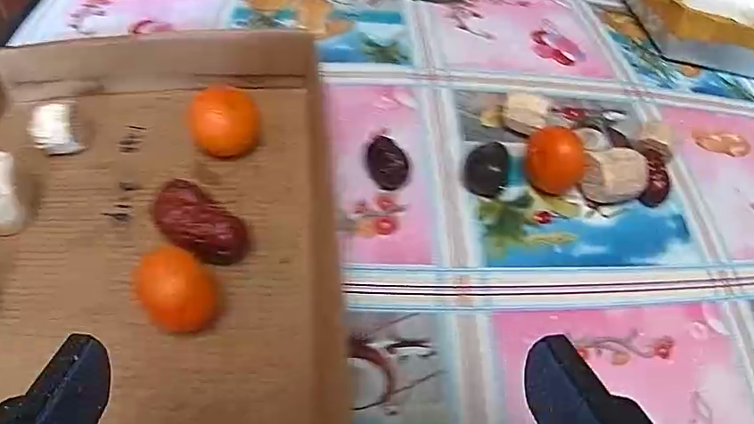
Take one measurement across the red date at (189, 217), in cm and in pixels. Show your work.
Real size ≈ 4.5 cm
Edges: (158, 192), (241, 259)
Apparent size = √((241 - 158)² + (259 - 192)²) = 107 px
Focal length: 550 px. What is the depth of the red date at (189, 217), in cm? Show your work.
Depth = focal length × real size / apparent size = 550 × 4.5 / 107 = 23.1 cm
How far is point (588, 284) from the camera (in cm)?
22.5
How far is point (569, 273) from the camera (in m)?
0.229
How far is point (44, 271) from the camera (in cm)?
22.3
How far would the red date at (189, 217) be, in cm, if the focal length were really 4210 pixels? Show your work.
Depth = focal length × real size / apparent size = 4210 × 4.5 / 107 = 177.1 cm
